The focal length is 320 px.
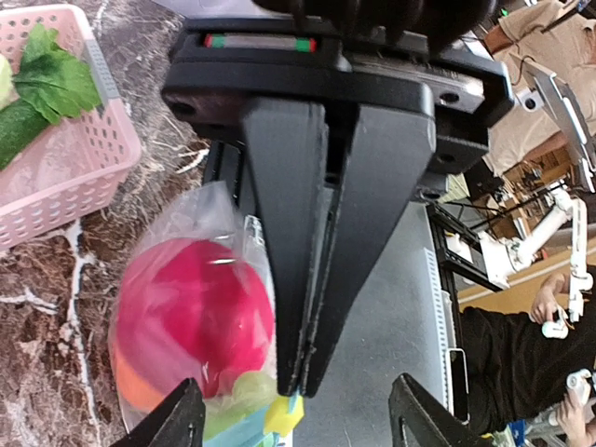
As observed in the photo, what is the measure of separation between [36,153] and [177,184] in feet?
0.497

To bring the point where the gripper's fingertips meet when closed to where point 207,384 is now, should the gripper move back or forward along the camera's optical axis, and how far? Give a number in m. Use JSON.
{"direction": "forward", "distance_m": 0.021}

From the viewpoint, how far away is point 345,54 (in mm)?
75

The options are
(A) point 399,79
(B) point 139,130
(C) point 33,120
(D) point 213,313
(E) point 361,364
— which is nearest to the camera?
(A) point 399,79

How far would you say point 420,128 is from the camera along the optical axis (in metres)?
0.066

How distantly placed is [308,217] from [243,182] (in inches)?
12.24

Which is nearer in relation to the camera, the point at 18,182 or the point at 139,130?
the point at 18,182

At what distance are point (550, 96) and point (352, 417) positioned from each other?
0.603 metres

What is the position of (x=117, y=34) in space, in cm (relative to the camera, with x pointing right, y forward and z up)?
(-23.5, 33.9, 25.9)

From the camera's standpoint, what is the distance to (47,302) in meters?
0.198

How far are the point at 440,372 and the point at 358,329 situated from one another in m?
0.230

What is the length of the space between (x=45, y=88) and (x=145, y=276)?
222 mm

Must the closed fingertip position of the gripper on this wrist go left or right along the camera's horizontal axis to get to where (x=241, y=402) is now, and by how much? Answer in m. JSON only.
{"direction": "left", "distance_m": 0.021}

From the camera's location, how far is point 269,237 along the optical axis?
7.4 cm

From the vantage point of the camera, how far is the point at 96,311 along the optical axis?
0.729 ft

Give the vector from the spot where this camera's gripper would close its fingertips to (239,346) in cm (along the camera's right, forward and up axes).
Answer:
(-2.3, 2.9, 0.5)

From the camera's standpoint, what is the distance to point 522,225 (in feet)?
12.067

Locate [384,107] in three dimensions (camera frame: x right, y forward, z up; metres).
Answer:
(0.022, 0.068, 0.027)

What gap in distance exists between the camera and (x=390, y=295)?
46.8 cm

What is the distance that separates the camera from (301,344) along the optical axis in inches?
3.05

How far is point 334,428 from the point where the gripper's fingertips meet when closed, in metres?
0.285

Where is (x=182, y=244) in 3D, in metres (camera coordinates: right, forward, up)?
(-0.048, 0.140, -0.009)

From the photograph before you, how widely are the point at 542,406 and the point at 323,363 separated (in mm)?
1001

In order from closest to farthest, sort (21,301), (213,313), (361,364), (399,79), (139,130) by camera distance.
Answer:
(399,79), (213,313), (21,301), (139,130), (361,364)

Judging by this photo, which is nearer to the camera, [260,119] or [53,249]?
[260,119]

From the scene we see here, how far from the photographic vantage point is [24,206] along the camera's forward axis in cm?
14.8

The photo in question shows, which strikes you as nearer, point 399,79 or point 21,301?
point 399,79
